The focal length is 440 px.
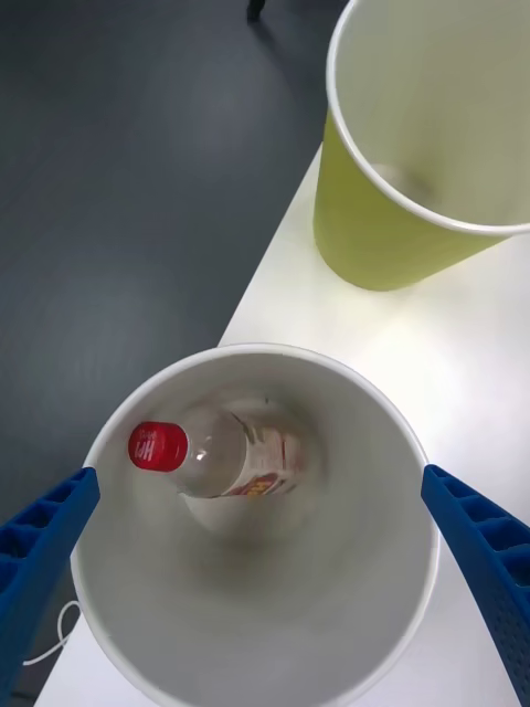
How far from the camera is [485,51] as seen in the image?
330 mm

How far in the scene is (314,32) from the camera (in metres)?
1.31

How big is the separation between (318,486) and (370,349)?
0.16 m

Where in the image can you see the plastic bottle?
[225, 456]

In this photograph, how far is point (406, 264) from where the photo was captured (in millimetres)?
370

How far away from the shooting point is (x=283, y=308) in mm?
494

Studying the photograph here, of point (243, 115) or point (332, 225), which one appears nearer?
point (332, 225)

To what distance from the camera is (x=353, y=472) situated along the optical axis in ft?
1.22

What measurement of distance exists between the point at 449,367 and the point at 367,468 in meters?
0.22

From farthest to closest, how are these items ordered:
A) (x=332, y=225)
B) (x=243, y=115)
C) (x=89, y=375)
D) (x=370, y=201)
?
(x=243, y=115) > (x=89, y=375) > (x=332, y=225) > (x=370, y=201)

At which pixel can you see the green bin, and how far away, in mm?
(377, 248), 359 mm

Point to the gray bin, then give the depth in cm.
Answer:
[364,618], 27.2 cm

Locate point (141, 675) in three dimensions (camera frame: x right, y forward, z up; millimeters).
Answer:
(-65, 229, -171)

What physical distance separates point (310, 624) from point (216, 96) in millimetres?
1385

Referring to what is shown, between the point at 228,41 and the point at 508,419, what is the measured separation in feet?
4.49

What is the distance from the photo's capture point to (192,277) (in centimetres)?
122.3

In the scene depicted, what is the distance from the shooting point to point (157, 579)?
0.31 metres

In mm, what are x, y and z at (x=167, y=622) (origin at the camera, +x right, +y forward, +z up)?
(-62, 279, -173)

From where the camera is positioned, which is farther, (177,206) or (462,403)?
(177,206)

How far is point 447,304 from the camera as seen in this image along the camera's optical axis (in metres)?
0.51
